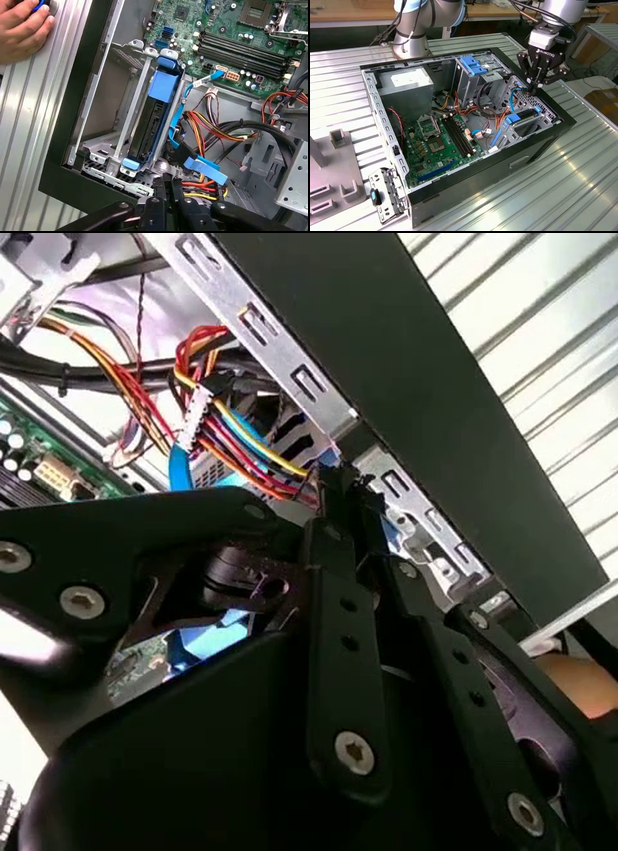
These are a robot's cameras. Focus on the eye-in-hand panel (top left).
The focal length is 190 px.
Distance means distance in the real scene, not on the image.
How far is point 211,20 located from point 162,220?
0.312 meters

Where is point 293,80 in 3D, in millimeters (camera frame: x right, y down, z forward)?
(216, -58, 292)

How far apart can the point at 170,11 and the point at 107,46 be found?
189mm

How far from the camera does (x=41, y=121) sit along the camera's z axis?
15.19 inches

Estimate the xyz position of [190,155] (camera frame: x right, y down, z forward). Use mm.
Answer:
(25, 26, 134)

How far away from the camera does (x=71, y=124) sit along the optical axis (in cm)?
18.4

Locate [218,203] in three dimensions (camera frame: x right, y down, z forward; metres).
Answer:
(0.037, 0.050, 0.110)

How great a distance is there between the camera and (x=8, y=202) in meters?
0.406

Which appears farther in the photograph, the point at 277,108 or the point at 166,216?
the point at 277,108

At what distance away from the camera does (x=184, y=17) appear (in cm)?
31.2

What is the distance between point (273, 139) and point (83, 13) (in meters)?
0.389

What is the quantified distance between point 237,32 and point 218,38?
3.2 centimetres

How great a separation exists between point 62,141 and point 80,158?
24 millimetres

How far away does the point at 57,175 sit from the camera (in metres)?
0.190

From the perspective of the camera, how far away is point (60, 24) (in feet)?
1.211

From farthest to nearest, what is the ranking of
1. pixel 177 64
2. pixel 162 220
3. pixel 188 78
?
pixel 188 78 > pixel 177 64 > pixel 162 220

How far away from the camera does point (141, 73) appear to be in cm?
19.0

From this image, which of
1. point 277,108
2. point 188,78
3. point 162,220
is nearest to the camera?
point 162,220

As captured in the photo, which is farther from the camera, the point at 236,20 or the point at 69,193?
the point at 236,20

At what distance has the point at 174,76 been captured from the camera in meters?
0.183

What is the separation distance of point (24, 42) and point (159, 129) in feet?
1.082

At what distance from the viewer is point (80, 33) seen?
36.3cm

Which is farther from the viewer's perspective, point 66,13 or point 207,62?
point 66,13
